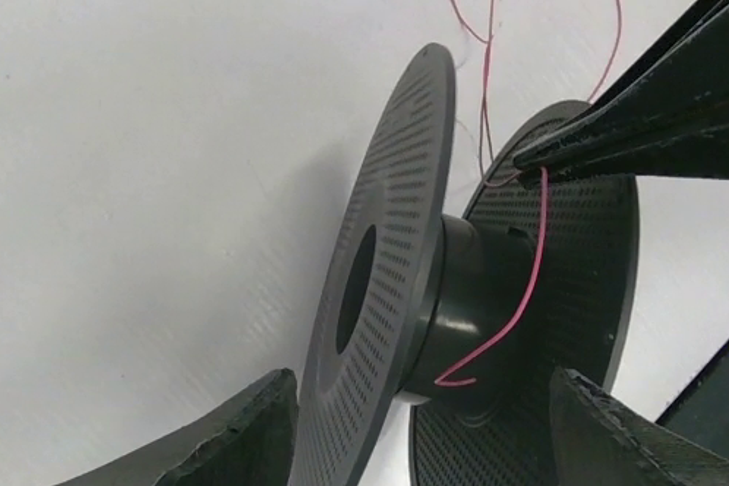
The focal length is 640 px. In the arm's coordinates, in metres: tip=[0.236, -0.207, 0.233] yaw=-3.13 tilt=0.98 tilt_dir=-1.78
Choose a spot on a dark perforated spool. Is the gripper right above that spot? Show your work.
Dark perforated spool: at (479, 466)
Spot straight below the gripper: (406, 382)
Gap right in the image ≈ 0.043 m
Gap up in the image ≈ -0.033 m
Image right, in the arm's axes = (cos(yaw), sin(yaw)) = (cos(-3.13), sin(-3.13)) = (-1.000, -0.012)
Image up, in the arm's axes = (-sin(yaw), cos(yaw)) = (0.012, -1.000)
Move = gap right × image right + gap up × image up = 0.043 × (-1.000, -0.012) + (-0.033) × (0.012, -1.000) = (-0.043, 0.032) m
New position = tip + move = (0.236, -0.207) + (-0.043, 0.032) = (0.193, -0.175) m
Length of the move = √((-0.043)² + 0.032²) = 0.054 m
Lined up (within 0.02 m)? 0.054 ≥ 0.02, so no
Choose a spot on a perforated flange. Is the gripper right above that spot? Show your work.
Perforated flange: at (368, 324)
Spot straight below the gripper: (406, 382)
Gap right in the image ≈ -0.005 m
Gap up in the image ≈ 0.017 m
Image right, in the arm's axes = (cos(yaw), sin(yaw)) = (cos(-3.13), sin(-3.13)) = (-1.000, -0.012)
Image up, in the arm's axes = (-sin(yaw), cos(yaw)) = (0.012, -1.000)
Move = gap right × image right + gap up × image up = -0.005 × (-1.000, -0.012) + 0.017 × (0.012, -1.000) = (0.005, -0.017) m
New position = tip + move = (0.236, -0.207) + (0.005, -0.017) = (0.241, -0.224) m
Length of the move = √(0.005² + (-0.017)²) = 0.018 m
Lined up (within 0.02 m)? 0.018 < 0.02, so yes
